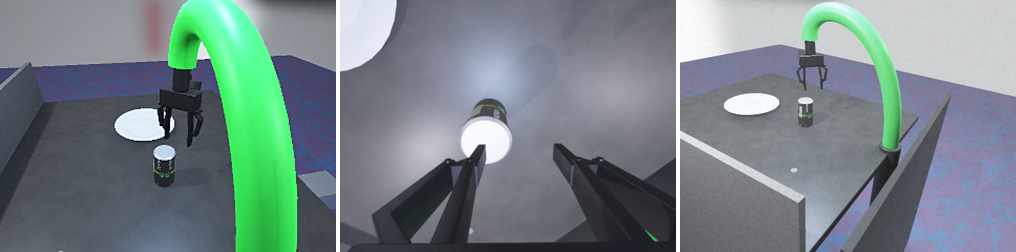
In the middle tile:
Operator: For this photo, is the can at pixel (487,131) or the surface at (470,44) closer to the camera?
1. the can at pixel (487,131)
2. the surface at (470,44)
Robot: 1
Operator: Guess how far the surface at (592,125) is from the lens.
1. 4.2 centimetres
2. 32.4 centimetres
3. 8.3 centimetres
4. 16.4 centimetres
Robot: 2
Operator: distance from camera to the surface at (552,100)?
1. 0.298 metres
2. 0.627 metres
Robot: 1
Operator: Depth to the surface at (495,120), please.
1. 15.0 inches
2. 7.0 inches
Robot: 2
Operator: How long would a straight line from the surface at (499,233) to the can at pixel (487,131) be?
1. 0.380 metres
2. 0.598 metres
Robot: 1
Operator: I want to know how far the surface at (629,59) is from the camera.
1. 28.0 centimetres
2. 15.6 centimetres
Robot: 1
